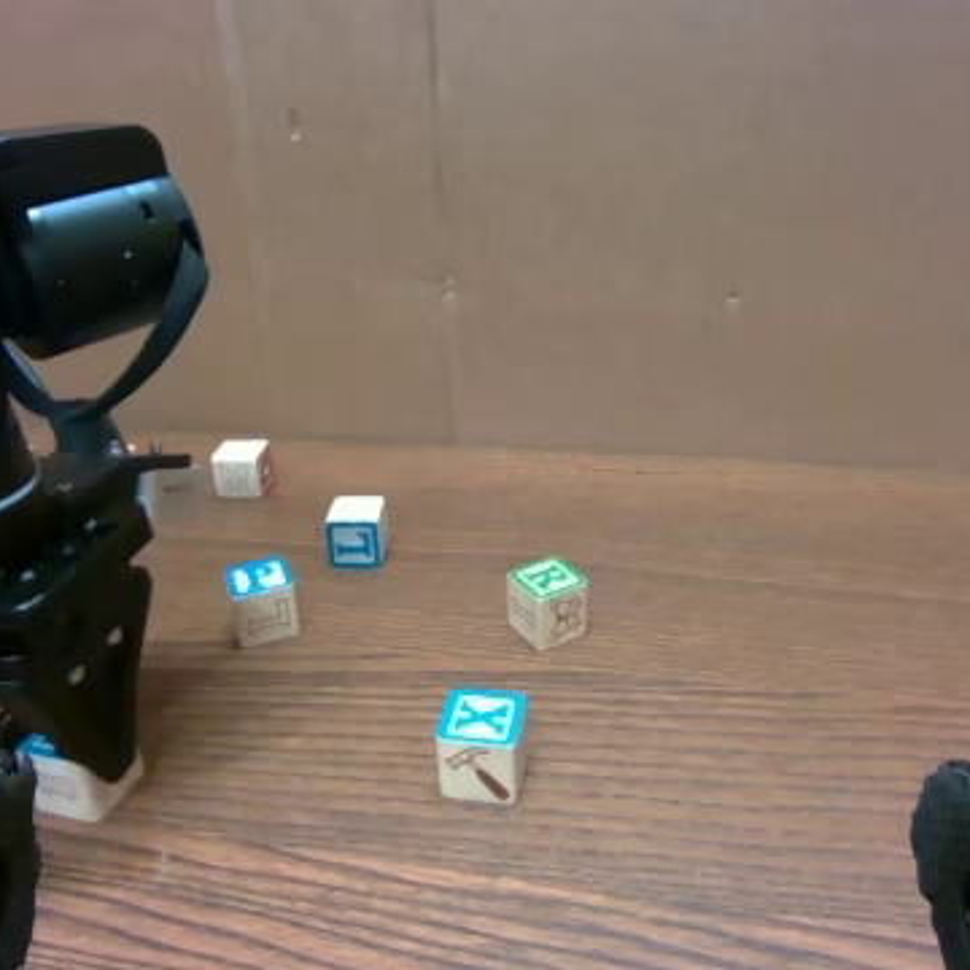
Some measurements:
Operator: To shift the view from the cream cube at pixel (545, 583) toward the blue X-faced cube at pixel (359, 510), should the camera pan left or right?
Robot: Left.
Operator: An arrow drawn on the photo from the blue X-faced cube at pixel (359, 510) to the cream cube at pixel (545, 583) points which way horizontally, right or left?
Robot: Right.
